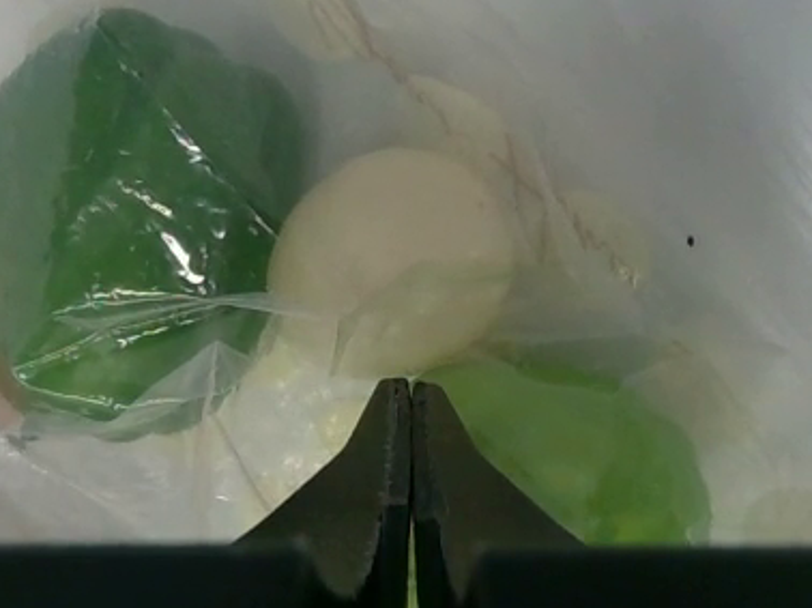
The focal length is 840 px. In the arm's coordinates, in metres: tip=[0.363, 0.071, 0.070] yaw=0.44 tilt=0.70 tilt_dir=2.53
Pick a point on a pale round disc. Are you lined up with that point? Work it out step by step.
Pale round disc: at (392, 263)
Going straight down, the gripper lands at: (503, 317)
Gap right in the picture ≈ -0.024 m
Gap up in the picture ≈ 0.013 m
Picture right, in the arm's axes = (cos(yaw), sin(yaw)) = (cos(0.44), sin(0.44)) = (0.905, 0.426)
Picture up, in the arm's axes = (-sin(yaw), cos(yaw)) = (-0.426, 0.905)
Move = gap right × picture right + gap up × picture up = -0.024 × (0.905, 0.426) + 0.013 × (-0.426, 0.905) = (-0.027, 0.002) m
Target = tip + move = (0.363, 0.071) + (-0.027, 0.002) = (0.336, 0.073) m
Length of the move = √((-0.027)² + 0.002²) = 0.027 m
Lined up (within 0.02 m)? 0.027 ≥ 0.02, so no
